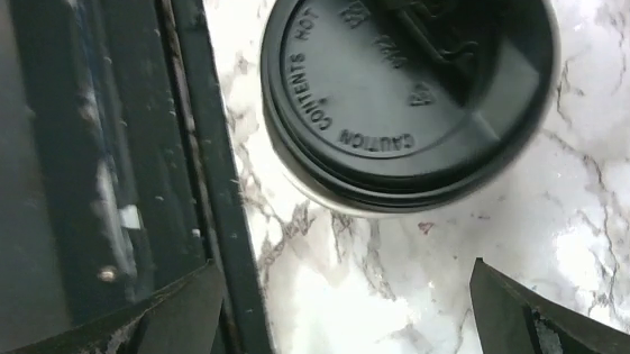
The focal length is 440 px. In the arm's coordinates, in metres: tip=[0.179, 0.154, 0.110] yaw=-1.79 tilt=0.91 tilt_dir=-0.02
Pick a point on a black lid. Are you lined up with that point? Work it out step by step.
Black lid: pixel (398, 110)
Where the gripper would land, going straight down: (398, 256)
Offset right in the picture ≈ 0.024 m
Offset up in the picture ≈ 0.049 m
Picture right, in the arm's axes = (cos(yaw), sin(yaw)) = (cos(-1.79), sin(-1.79)) = (-0.217, -0.976)
Picture up, in the arm's axes = (-sin(yaw), cos(yaw)) = (0.976, -0.217)
Move = offset right × picture right + offset up × picture up = 0.024 × (-0.217, -0.976) + 0.049 × (0.976, -0.217) = (0.043, -0.034) m
Target = tip + move = (0.179, 0.154) + (0.043, -0.034) = (0.222, 0.120) m
Length of the move = √(0.043² + (-0.034)²) = 0.055 m
Lined up (within 0.02 m)? 0.055 ≥ 0.02, so no
